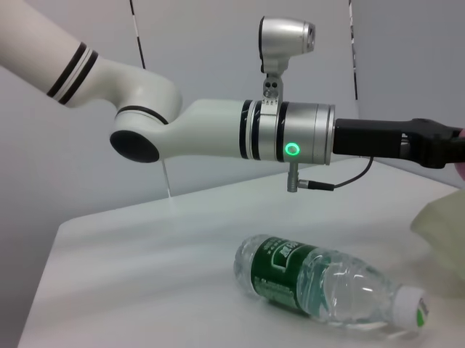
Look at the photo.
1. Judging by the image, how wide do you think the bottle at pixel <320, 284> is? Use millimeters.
62 millimeters
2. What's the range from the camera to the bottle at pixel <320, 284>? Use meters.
0.366 meters
